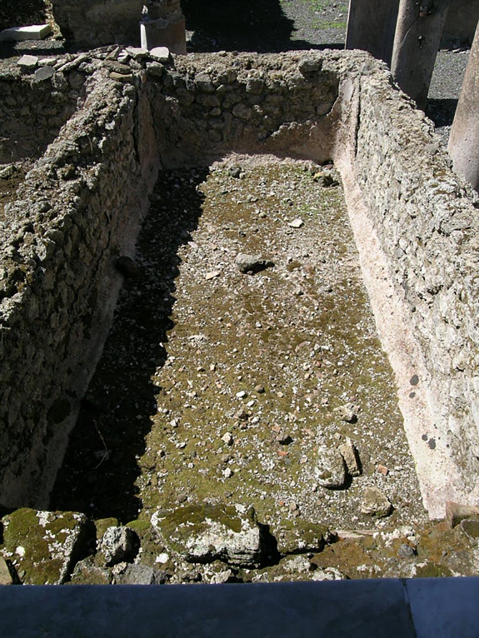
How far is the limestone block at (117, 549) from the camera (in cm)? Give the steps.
Edges: (96, 546), (138, 546)
Real span ≈ 9.6 cm
Apparent span = 138 - 96 = 42 px
Focal length ≈ 520 px
Depth = focal length × real span / apparent span = 520 × 9.6 / 42 = 118.9 cm
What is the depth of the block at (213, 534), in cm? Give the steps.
Edges: (153, 529), (262, 537)
Real span ≈ 24.8 cm
Apparent span = √((262 - 153)² + (537 - 529)²) = 109 px
Depth = focal length × real span / apparent span = 520 × 24.8 / 109 = 118.3 cm
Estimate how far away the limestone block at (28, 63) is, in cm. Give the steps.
Edges: (17, 62), (38, 62)
Real span ≈ 15.9 cm
Apparent span = 38 - 17 = 21 px
Depth = focal length × real span / apparent span = 520 × 15.9 / 21 = 393.7 cm
